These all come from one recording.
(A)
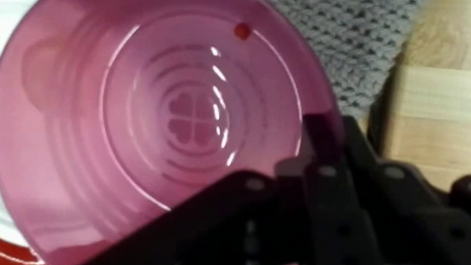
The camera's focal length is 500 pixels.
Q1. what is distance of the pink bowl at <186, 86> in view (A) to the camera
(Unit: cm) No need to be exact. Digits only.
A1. 19

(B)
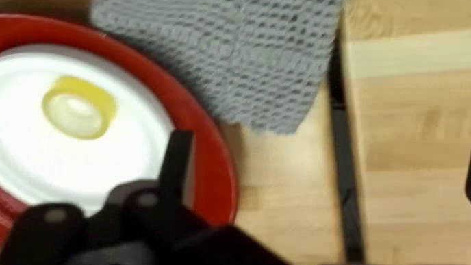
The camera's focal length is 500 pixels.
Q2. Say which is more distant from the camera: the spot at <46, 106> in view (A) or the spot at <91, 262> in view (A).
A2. spot at <46, 106> in view (A)

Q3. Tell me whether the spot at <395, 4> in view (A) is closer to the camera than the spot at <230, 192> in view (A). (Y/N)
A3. N.

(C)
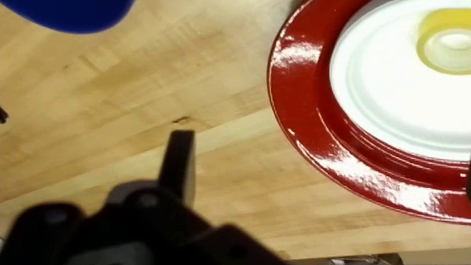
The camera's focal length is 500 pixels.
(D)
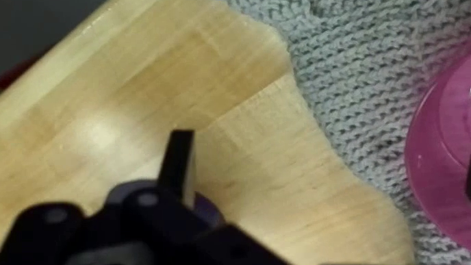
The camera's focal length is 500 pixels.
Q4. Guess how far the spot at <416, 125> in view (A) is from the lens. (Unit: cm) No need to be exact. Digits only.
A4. 27

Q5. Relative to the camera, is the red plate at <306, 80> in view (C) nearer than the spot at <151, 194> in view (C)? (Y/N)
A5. N.

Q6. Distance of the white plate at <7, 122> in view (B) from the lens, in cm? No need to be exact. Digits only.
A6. 34

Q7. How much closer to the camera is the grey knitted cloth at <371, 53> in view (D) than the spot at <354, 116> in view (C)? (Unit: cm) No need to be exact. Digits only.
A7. 11

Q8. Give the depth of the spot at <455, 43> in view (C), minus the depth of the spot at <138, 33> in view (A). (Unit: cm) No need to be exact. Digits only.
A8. 10

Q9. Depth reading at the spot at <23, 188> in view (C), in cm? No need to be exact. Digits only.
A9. 80

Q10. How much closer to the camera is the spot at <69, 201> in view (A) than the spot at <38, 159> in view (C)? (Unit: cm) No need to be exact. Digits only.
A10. 50

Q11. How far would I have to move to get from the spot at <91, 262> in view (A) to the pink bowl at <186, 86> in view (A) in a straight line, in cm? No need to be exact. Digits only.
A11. 11

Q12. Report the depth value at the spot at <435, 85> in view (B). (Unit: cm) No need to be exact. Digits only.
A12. 31

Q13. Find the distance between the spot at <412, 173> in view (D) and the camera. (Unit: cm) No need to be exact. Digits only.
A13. 25

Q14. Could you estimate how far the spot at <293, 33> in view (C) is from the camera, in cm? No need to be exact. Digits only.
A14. 33

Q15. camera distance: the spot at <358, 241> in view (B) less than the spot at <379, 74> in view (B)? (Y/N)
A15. N.

